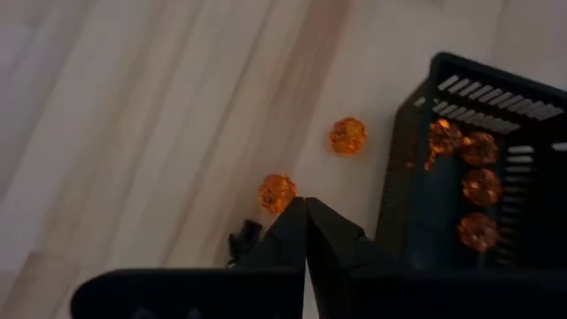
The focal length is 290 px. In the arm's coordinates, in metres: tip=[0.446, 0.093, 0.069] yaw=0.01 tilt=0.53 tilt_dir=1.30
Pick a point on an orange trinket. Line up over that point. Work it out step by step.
Orange trinket: at (276, 192)
Where the gripper would land: (285, 211)
Gap right in the picture ≈ -0.007 m
Gap up in the picture ≈ 0.010 m
Picture right, in the arm's axes = (cos(yaw), sin(yaw)) = (cos(0.01), sin(0.01)) = (1.000, 0.010)
Picture up, in the arm's axes = (-sin(yaw), cos(yaw)) = (-0.010, 1.000)
Move = gap right × picture right + gap up × picture up = -0.007 × (1.000, 0.010) + 0.010 × (-0.010, 1.000) = (-0.007, 0.010) m
New position = tip + move = (0.446, 0.093) + (-0.007, 0.010) = (0.439, 0.103) m
Length of the move = √((-0.007)² + 0.010²) = 0.012 m
Lined up before moving (within 0.02 m)? 0.012 < 0.02, so yes
